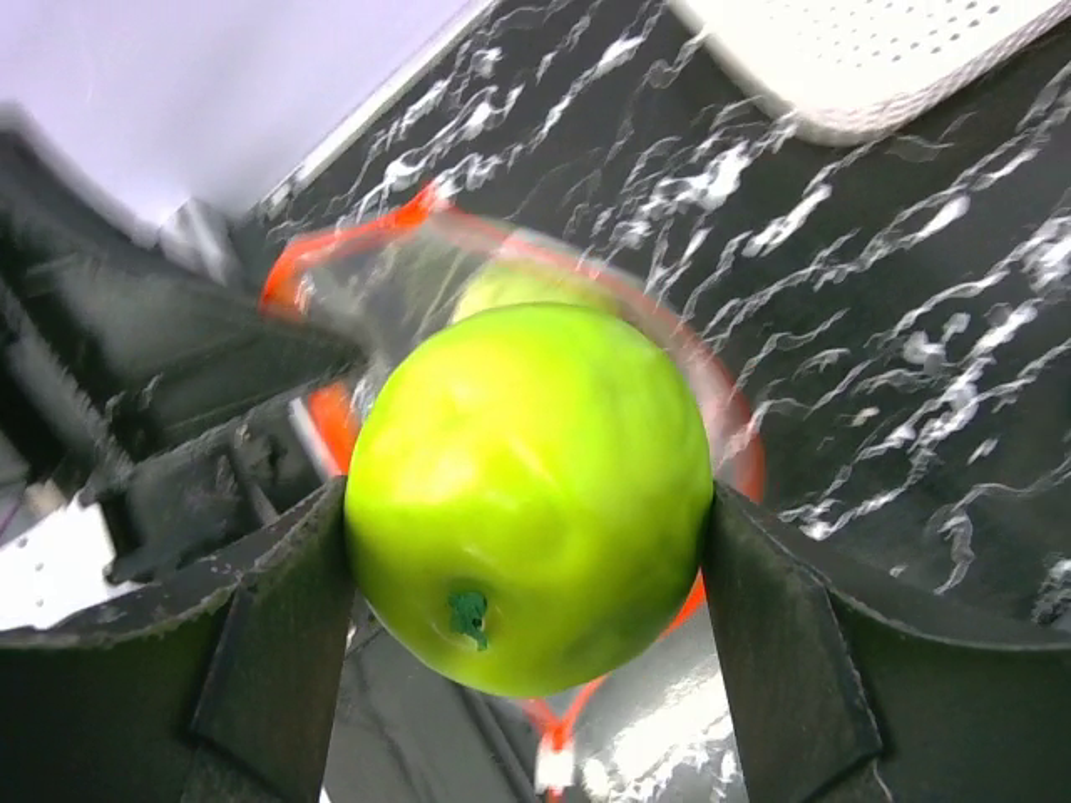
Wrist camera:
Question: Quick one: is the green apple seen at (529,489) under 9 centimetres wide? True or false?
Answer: true

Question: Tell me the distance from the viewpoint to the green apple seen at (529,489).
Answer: about 11.1 centimetres

